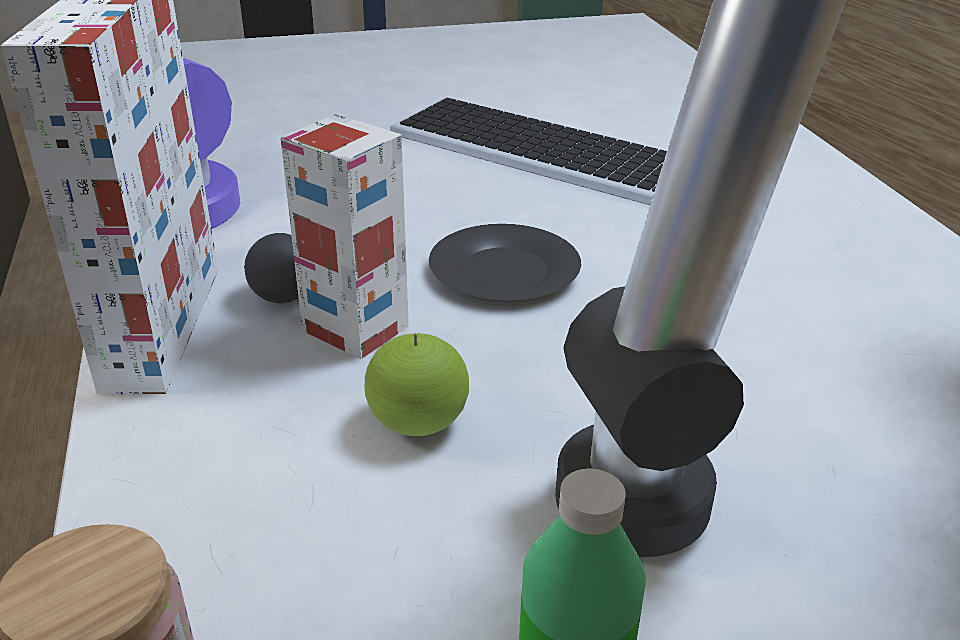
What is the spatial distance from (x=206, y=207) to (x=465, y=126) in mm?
434

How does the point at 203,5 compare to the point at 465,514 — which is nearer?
the point at 465,514

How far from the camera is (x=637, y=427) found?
1.875 feet

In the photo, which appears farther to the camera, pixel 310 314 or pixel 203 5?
pixel 203 5

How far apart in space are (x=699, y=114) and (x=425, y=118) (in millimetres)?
779

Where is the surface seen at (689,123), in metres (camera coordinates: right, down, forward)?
(0.116, -0.108, 0.515)

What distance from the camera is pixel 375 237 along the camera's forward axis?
30.63 inches

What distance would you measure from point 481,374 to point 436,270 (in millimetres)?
158

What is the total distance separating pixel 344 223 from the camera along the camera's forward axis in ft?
2.465

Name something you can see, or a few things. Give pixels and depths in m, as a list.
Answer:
- ball [272, 268]: 0.853 m
- box [118, 180]: 0.669 m

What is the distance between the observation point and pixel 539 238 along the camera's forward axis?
98.5 cm

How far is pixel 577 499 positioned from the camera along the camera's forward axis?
1.403ft

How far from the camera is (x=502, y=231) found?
0.997 m

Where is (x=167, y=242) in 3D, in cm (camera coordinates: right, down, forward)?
(-26.1, -6.5, 78.1)

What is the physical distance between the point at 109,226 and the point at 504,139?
1.995ft

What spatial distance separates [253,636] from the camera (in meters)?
0.580

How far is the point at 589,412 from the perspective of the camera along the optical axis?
76.5cm

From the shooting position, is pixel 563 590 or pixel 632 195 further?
pixel 632 195
